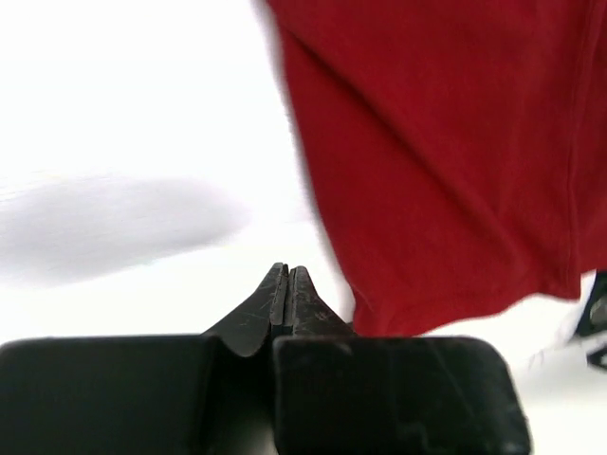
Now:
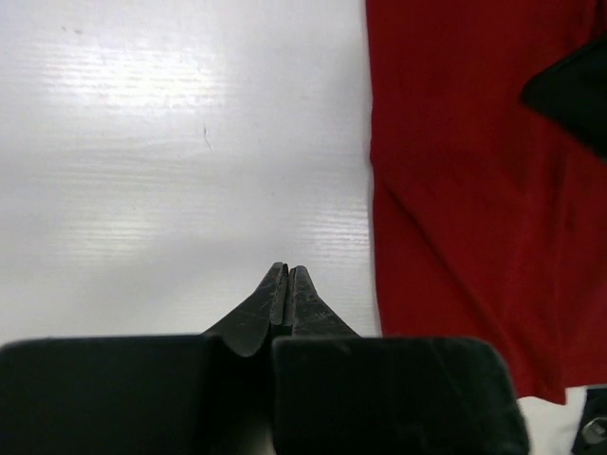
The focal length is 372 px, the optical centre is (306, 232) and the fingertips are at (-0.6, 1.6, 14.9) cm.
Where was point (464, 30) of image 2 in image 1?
out of view
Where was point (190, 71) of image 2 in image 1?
out of view
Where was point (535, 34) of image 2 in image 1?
out of view
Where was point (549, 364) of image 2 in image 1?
[561, 257]
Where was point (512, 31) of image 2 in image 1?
out of view
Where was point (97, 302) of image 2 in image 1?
out of view
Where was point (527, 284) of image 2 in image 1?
[535, 160]
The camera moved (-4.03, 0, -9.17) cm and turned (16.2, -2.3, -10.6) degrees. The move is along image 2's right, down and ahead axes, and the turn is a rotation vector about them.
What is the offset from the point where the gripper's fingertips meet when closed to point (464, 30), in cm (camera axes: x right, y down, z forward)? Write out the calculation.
In image 1: out of view, so can't triangulate
Depth ~ 21.8 cm
Right of the camera ~ 9.4 cm
Down from the camera ~ -12.0 cm
From the fingertips = (right, down, depth) - fingertips = (9.4, -12.0, 21.8) - (-0.6, 1.6, 14.9) = (10.0, -13.6, 6.9) cm
Would the fingertips close on that exact spot? no
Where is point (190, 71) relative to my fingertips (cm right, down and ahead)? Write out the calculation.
In image 1: out of view, so can't triangulate
Depth ~ 20.9 cm
Right of the camera = (x - centre x) * depth / focal length = (190 - 306) * 20.9 / 372 = -6.5 cm
Down from the camera = (y - centre y) * depth / focal length = (71 - 232) * 20.9 / 372 = -9.0 cm
From the fingertips = (right, down, depth) - fingertips = (-6.5, -9.0, 20.9) - (-0.6, 1.6, 14.9) = (-5.9, -10.6, 6.0) cm
Would the fingertips close on that exact spot? no
